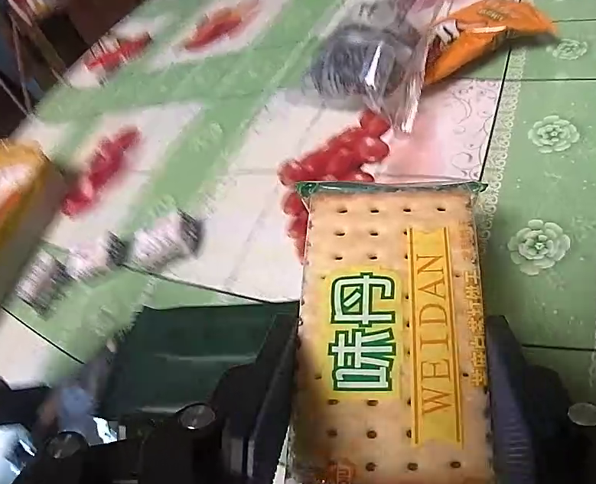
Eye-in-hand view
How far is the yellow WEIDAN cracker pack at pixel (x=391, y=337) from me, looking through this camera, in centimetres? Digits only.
10.9
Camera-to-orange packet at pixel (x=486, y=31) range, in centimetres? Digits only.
20.7
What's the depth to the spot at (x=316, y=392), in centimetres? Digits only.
10.6
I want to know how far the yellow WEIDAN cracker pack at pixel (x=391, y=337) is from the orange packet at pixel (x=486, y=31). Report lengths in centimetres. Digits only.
17.7
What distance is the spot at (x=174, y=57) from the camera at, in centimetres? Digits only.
41.1
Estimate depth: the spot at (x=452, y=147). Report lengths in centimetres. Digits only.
19.7
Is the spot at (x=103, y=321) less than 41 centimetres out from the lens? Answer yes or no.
yes
